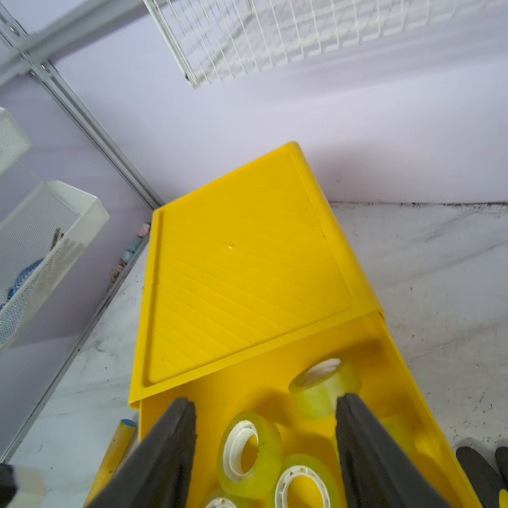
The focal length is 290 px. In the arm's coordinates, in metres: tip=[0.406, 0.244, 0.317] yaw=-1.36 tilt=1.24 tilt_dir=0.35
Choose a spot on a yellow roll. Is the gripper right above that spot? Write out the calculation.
Yellow roll: at (299, 464)
Where the gripper would land: (370, 495)
Error right in the picture ~ -0.025 m
Error up in the picture ~ 0.003 m
Picture right, in the arm's axes = (cos(yaw), sin(yaw)) = (cos(-1.36), sin(-1.36)) = (0.209, -0.978)
Picture up, in the arm's axes = (-sin(yaw), cos(yaw)) = (0.978, 0.209)
Move = error right * picture right + error up * picture up = -0.025 * (0.209, -0.978) + 0.003 * (0.978, 0.209) = (-0.002, 0.025) m
New position = tip + move = (0.406, 0.244) + (-0.002, 0.025) = (0.404, 0.269) m
Distance to move = sqrt((-0.002)**2 + 0.025**2) = 0.025 m
Lined up (within 0.02 m)? 0.025 >= 0.02, so no
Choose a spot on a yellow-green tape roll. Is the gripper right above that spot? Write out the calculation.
Yellow-green tape roll: at (252, 484)
Where the gripper would land: (370, 495)
Error right in the picture ~ -0.055 m
Error up in the picture ~ -0.007 m (as if seen from straight overhead; perspective puts the point's pixel above the landing spot)
Picture right, in the arm's axes = (cos(yaw), sin(yaw)) = (cos(-1.36), sin(-1.36)) = (0.209, -0.978)
Picture up, in the arm's axes = (-sin(yaw), cos(yaw)) = (0.978, 0.209)
Move = error right * picture right + error up * picture up = -0.055 * (0.209, -0.978) + (-0.007) * (0.978, 0.209) = (-0.018, 0.052) m
New position = tip + move = (0.406, 0.244) + (-0.018, 0.052) = (0.388, 0.296) m
Distance to move = sqrt((-0.018)**2 + 0.052**2) = 0.055 m
Lined up (within 0.02 m)? 0.055 >= 0.02, so no
